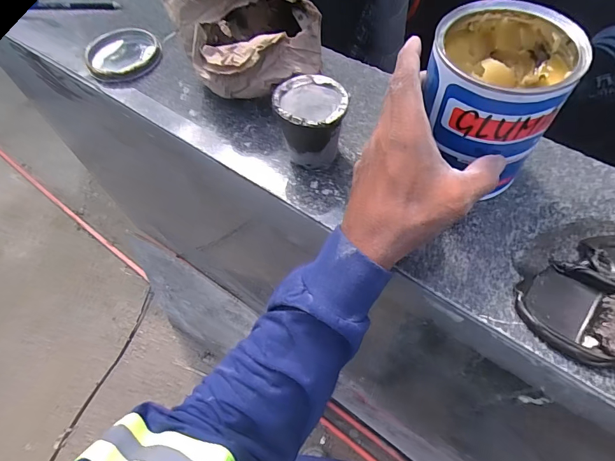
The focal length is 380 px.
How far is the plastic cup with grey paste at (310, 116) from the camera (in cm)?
35.9
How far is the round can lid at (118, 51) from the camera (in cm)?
49.2
